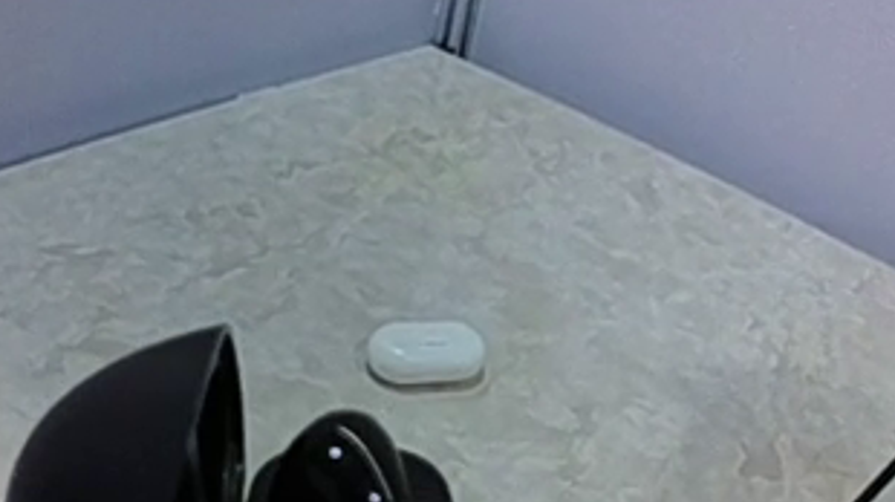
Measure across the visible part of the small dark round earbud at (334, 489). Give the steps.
Physical span ≈ 1.3 cm
Opposite edges: (269, 489), (411, 489)
Span in pixels = 411 - 269 = 142 px
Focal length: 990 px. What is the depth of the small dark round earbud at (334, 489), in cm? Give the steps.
Distance = focal length · physical span / span in pixels = 990 · 1.3 / 142 = 9.1 cm
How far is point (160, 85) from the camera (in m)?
0.785
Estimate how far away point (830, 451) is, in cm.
52.4
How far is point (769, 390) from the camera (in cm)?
56.8
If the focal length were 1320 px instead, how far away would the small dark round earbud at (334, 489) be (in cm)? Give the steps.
Distance = focal length · physical span / span in pixels = 1320 · 1.3 / 142 = 12.1 cm
